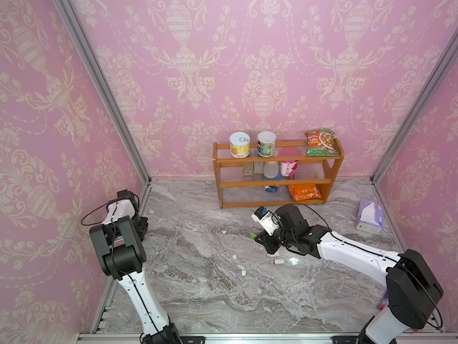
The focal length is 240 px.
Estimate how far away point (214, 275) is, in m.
0.913
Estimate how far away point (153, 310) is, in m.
0.631
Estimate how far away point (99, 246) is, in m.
0.566
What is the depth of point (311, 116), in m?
0.994
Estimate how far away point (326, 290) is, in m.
0.875
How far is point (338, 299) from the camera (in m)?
0.854
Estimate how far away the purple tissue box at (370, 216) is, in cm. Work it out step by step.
True size ≈ 13.7 cm
Edges: (368, 232), (372, 201)
Apparent size = √((372 - 368)² + (232 - 201)²) = 31 px
Distance = focal length · true size / apparent size = 240 · 13.7 / 31 = 106.1 cm
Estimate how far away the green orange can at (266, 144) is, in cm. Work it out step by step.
True size ≈ 9.6 cm
Edges: (266, 130), (266, 157)
Apparent size = 157 - 130 = 27 px
Distance = focal length · true size / apparent size = 240 · 9.6 / 27 = 85.3 cm
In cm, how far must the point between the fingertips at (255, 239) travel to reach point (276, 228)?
11.2
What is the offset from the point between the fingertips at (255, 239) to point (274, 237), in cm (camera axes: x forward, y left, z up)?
-9.9, -5.6, 2.2
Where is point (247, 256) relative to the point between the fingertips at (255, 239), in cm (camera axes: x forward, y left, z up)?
10.5, 2.8, -8.5
